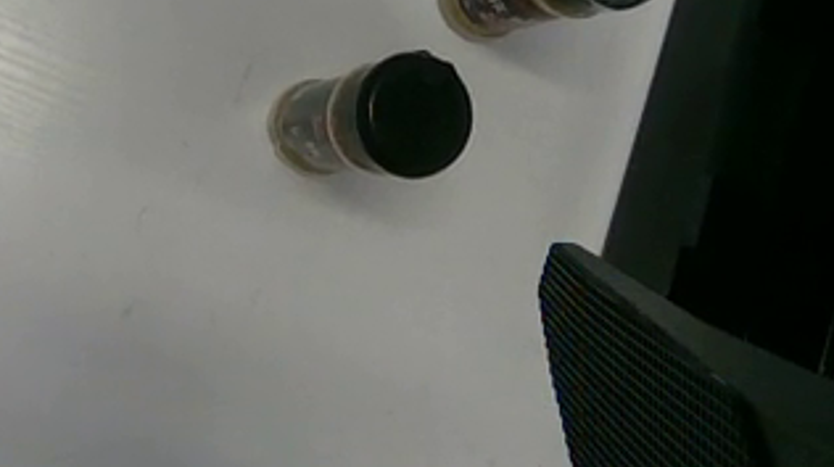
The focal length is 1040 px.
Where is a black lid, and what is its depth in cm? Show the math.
Pixel: (413, 98)
Opposite edges: (414, 54), (414, 178)
Size in the image = 178 - 54 = 124 px
Actual size ≈ 3.9 cm
Depth = focal length × actual size / size in the image = 1040 × 3.9 / 124 = 32.7 cm
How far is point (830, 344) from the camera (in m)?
0.488
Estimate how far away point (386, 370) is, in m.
0.432
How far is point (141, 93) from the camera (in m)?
0.404
